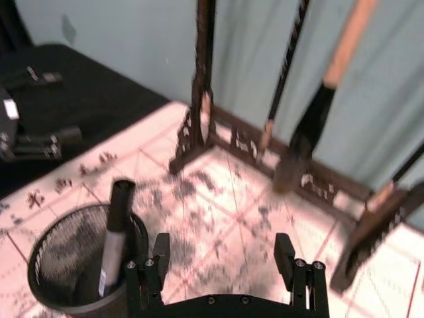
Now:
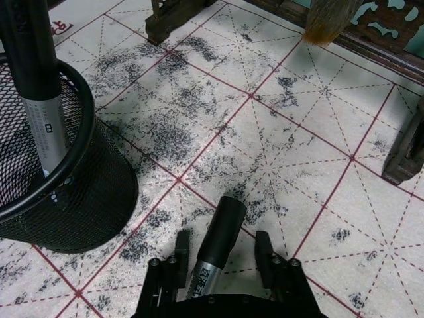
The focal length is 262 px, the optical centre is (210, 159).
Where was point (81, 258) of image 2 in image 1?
out of view
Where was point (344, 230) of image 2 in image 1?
out of view
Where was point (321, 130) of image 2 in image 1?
hidden
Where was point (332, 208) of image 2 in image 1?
hidden
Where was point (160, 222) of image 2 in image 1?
hidden
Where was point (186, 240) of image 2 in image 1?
out of view
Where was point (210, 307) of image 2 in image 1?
on the gripper
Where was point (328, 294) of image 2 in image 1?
out of view
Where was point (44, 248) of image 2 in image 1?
out of view
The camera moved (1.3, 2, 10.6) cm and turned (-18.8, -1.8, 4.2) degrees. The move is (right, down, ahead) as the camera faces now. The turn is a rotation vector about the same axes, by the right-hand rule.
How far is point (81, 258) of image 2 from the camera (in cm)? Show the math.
In image 1: out of view, so can't triangulate
Depth by eye ≈ 17.6 cm
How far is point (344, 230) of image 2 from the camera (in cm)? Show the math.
In image 1: out of view, so can't triangulate
Depth by eye ≈ 18.3 cm
